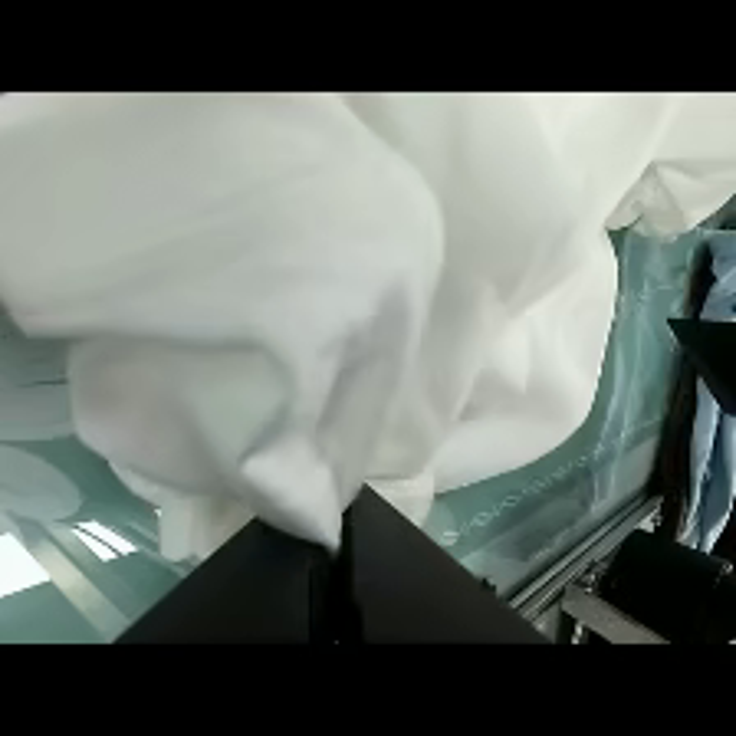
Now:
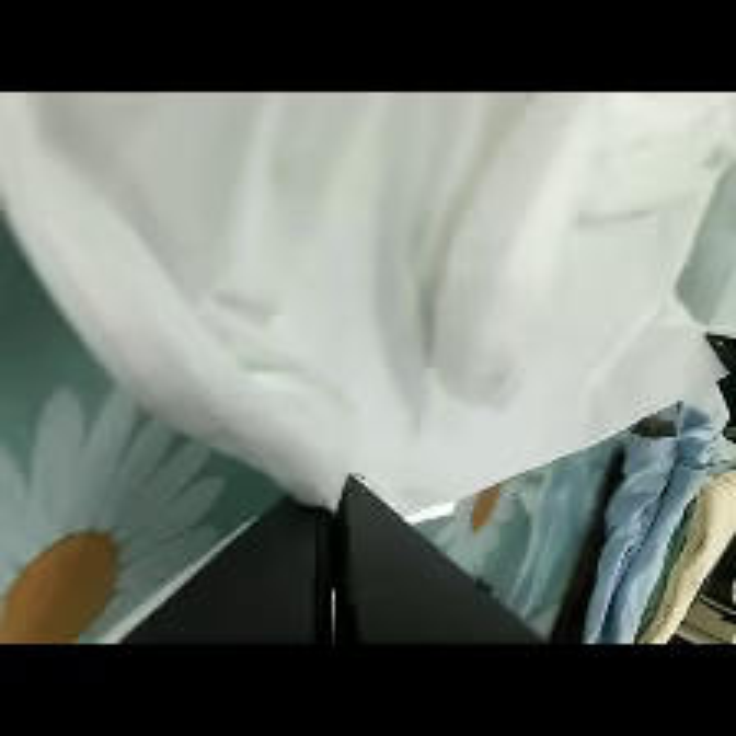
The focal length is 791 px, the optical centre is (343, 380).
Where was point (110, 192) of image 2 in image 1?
out of view
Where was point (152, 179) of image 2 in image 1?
out of view
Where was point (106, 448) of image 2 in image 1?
out of view
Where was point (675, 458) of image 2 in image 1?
out of view
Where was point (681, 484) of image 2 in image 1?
out of view
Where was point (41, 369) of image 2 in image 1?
out of view
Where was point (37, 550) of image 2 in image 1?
out of view
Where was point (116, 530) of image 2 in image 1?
out of view
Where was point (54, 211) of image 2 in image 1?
out of view
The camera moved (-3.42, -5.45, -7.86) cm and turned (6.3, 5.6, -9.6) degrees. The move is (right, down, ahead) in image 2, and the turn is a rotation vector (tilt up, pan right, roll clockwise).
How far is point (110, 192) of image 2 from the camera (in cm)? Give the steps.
Same point in image 1: out of view, so can't triangulate
Depth by eye ≈ 18.5 cm
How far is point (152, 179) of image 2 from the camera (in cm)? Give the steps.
Same point in image 1: out of view, so can't triangulate
Depth by eye ≈ 19.1 cm
